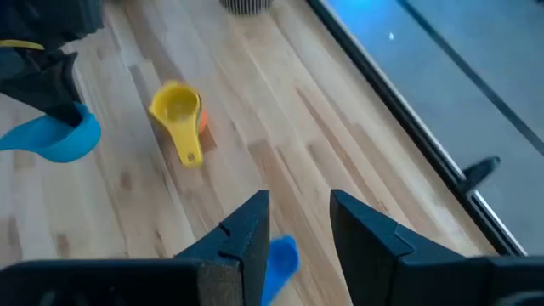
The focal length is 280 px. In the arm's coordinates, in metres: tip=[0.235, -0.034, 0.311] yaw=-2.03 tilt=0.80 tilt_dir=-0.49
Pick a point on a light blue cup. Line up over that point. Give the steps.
Light blue cup: at (61, 143)
Where the gripper would land: (276, 260)
Gap right in the image: about -0.220 m
Gap up in the image: about 0.095 m
Image right, in the arm's axes = (cos(yaw), sin(yaw)) = (cos(-2.03), sin(-2.03)) = (-0.443, -0.896)
Image up, in the arm's axes = (-sin(yaw), cos(yaw)) = (0.896, -0.443)
Move = gap right * image right + gap up * image up = -0.220 * (-0.443, -0.896) + 0.095 * (0.896, -0.443) = (0.183, 0.155) m
Goal = tip + move = (0.235, -0.034) + (0.183, 0.155) = (0.418, 0.121) m
Distance to move = sqrt(0.183^2 + 0.155^2) = 0.240 m
Lined up to begin with (within 0.02 m)? 0.240 >= 0.02, so no
